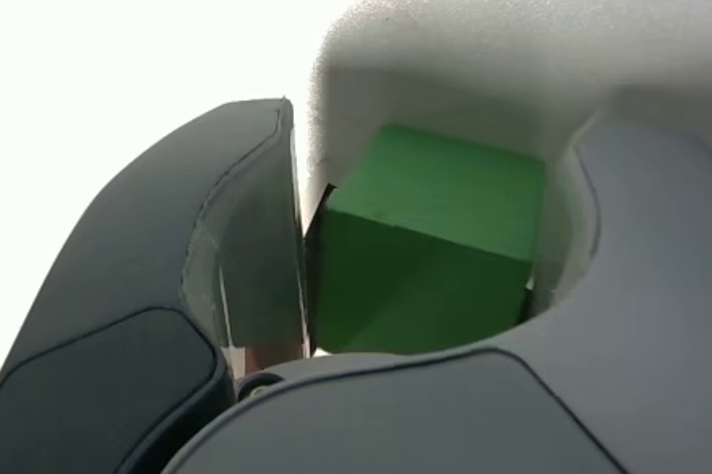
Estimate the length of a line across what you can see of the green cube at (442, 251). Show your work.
Physical size ≈ 3.9 cm
Endpoints: (319, 231), (530, 266)
Size in the image = √((530 − 319)² + (266 − 231)²) = 214 px
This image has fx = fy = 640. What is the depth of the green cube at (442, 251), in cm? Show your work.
Distance from the camera = focal length × physical size ÷ size in the image = 640 × 3.9 ÷ 214 = 11.7 cm
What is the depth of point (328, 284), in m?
0.127
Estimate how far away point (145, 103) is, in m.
0.185
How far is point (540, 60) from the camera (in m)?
0.135
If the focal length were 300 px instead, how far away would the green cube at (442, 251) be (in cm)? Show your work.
Distance from the camera = focal length × physical size ÷ size in the image = 300 × 3.9 ÷ 214 = 5.5 cm
